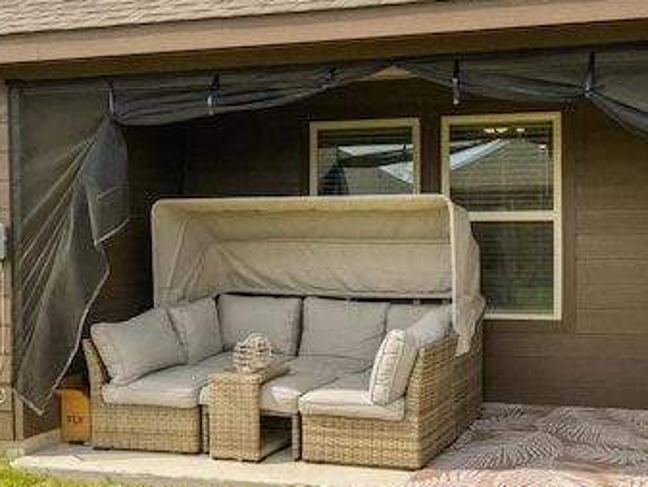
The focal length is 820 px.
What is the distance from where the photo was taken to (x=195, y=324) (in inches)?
216

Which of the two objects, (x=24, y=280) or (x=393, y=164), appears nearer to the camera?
(x=24, y=280)

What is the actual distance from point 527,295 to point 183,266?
236cm

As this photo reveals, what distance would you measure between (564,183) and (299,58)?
7.06ft

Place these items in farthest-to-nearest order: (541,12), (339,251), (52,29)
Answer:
(339,251)
(52,29)
(541,12)

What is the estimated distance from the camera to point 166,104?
466 cm

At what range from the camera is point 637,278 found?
5.29m

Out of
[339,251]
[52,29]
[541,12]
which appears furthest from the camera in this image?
[339,251]

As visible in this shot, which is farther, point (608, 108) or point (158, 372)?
point (158, 372)

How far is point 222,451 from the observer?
454 cm

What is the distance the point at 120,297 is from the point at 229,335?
0.76m

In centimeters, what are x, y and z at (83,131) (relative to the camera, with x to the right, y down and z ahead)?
(-135, -63, 489)

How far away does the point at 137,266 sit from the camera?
227 inches

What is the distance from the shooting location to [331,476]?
4.14 m

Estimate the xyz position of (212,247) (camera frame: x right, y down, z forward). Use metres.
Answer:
(-0.77, 0.03, 5.97)

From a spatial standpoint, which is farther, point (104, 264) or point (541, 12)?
point (104, 264)

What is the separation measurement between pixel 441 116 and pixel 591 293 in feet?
5.34

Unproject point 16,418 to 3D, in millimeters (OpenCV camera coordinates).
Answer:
(-1710, 985, 4914)

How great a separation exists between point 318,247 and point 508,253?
1330 mm

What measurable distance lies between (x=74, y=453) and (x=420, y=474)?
6.67 ft

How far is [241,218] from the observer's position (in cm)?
584

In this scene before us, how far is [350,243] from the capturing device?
18.5 feet

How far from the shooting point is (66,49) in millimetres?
4584
